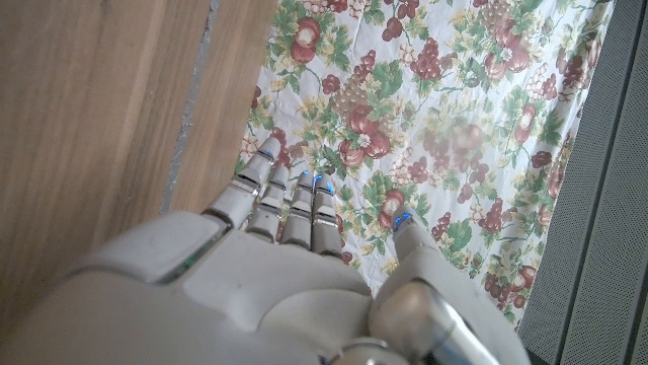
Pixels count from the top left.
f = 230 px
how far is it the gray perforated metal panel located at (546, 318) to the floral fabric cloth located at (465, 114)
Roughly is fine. 48 in
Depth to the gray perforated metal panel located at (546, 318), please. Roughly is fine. 45 in
